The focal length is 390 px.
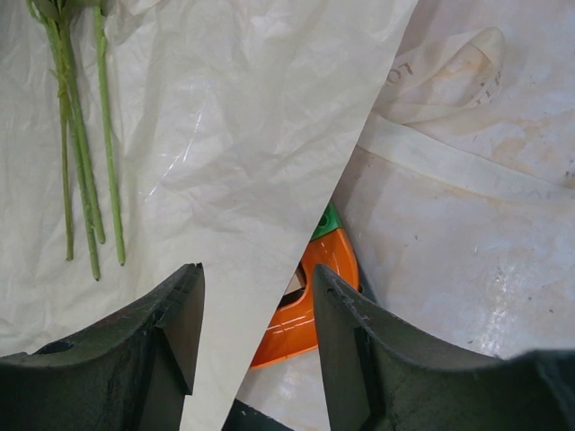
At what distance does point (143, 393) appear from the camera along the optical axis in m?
0.073

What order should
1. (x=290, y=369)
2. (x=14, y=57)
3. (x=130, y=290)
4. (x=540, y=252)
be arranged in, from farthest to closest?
(x=14, y=57), (x=130, y=290), (x=290, y=369), (x=540, y=252)

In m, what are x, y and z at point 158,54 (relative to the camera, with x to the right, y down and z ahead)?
(-0.096, -0.120, 0.283)

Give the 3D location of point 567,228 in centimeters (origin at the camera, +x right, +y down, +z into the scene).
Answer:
(16.4, 0.8, 23.5)

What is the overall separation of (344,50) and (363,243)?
0.123m

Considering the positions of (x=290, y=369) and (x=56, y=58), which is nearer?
(x=290, y=369)

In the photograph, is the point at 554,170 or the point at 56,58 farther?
the point at 56,58

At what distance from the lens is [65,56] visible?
0.323 meters

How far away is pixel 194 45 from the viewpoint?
270 mm

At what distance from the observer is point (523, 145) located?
0.801 feet

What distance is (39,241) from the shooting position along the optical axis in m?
0.338

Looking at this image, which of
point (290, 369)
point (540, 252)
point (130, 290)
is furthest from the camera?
point (130, 290)

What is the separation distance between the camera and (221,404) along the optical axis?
259 mm

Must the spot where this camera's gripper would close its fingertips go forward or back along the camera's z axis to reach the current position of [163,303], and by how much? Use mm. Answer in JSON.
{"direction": "back", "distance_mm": 50}

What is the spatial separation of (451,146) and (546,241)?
79 millimetres

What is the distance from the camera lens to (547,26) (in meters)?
0.244

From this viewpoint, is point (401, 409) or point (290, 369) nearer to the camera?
point (401, 409)

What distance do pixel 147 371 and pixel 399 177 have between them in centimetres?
21.9

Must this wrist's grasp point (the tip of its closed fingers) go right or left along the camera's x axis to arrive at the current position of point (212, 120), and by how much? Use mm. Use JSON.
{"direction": "left", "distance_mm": 39}

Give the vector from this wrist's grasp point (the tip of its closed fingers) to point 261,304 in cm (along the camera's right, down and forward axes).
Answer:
(-0.4, 3.5, 9.8)

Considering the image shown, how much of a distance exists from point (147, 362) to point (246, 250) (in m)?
0.174

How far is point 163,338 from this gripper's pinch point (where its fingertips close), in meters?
0.064

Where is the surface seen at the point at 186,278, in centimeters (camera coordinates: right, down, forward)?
(-3.2, 2.0, 12.0)

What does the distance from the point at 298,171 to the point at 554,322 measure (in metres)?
0.176

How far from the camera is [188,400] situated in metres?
0.265

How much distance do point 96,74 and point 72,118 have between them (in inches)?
1.72

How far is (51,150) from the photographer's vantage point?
33.8 cm
